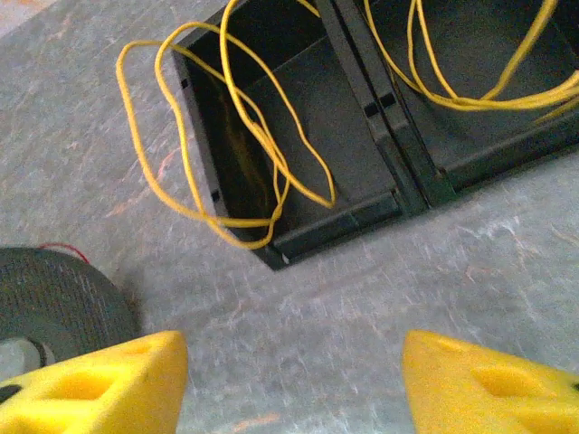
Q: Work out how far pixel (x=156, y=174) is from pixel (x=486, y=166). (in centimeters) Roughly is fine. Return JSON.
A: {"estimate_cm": 31}
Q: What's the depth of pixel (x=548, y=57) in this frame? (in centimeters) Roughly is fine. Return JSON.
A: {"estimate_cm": 22}
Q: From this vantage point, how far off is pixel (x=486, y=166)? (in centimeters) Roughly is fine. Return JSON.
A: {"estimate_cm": 20}
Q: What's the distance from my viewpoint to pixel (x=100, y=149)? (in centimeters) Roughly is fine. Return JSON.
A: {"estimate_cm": 42}
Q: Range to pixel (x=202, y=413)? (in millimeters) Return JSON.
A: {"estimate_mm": 325}
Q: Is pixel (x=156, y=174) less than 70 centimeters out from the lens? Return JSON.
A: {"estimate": true}
